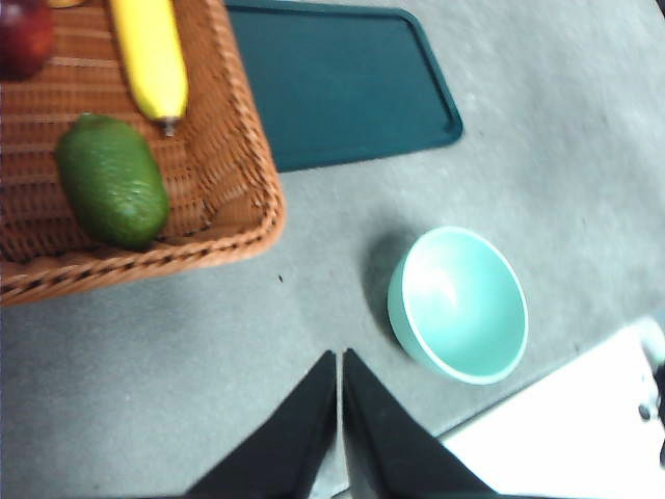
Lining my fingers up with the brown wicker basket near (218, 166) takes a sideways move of 8.5 cm to the left.
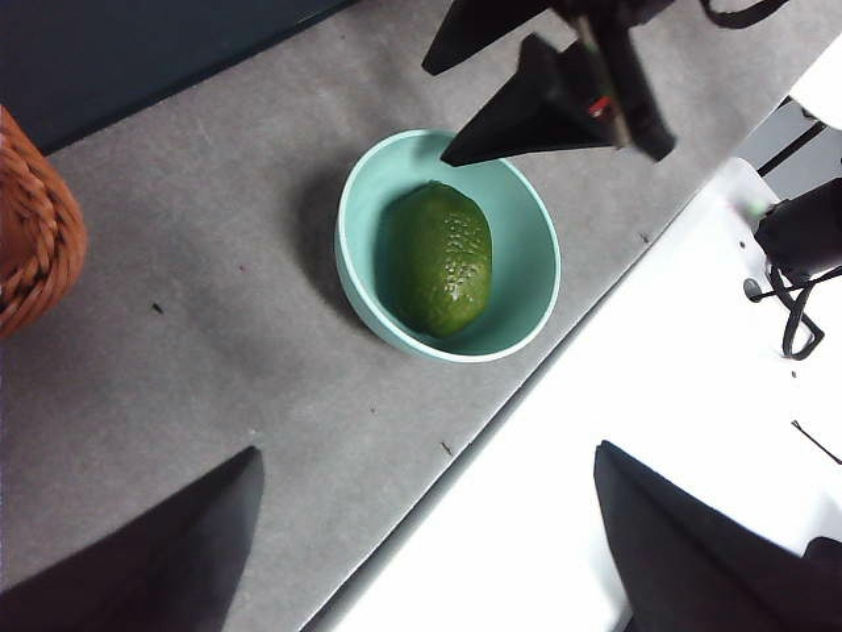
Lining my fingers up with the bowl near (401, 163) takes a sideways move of 1.6 cm to the left.
